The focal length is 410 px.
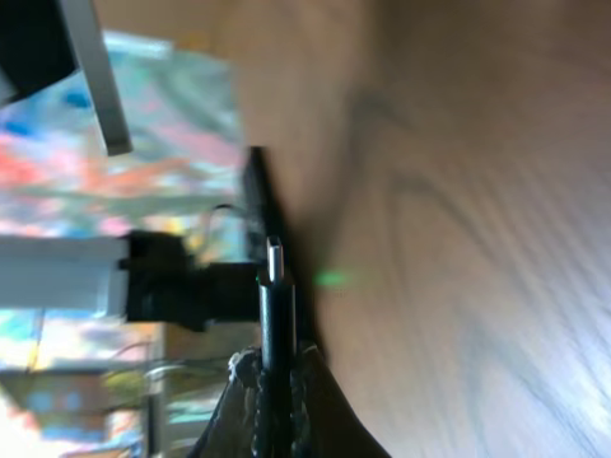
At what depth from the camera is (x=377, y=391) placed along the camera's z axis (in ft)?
0.976

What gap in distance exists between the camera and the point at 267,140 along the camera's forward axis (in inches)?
21.34

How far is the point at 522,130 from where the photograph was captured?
202 millimetres

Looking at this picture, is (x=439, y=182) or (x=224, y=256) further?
(x=224, y=256)

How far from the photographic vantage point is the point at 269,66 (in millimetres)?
548

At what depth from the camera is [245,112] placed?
0.655 metres

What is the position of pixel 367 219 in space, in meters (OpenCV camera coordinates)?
(0.046, -0.007, 0.320)

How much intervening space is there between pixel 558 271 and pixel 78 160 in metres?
1.070

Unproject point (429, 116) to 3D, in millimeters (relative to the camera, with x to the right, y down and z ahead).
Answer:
(76, -69, 262)

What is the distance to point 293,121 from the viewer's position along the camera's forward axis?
46.5 cm

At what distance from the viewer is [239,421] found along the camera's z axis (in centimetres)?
6.3

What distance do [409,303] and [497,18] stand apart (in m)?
0.166

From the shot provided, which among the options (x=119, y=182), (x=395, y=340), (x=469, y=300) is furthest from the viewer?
(x=119, y=182)

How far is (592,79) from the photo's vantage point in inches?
6.90

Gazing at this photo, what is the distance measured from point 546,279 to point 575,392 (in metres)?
0.046

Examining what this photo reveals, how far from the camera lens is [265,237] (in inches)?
18.03

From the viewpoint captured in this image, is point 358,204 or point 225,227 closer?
point 358,204

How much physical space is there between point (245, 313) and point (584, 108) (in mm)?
312

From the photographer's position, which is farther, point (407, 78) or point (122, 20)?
point (122, 20)

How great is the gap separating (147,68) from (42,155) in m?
0.365

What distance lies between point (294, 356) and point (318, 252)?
310 millimetres

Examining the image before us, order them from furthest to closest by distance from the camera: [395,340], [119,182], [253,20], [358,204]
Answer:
[119,182] > [253,20] > [358,204] > [395,340]

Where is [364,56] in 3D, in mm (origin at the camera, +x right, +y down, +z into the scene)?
(46, -137, 332)
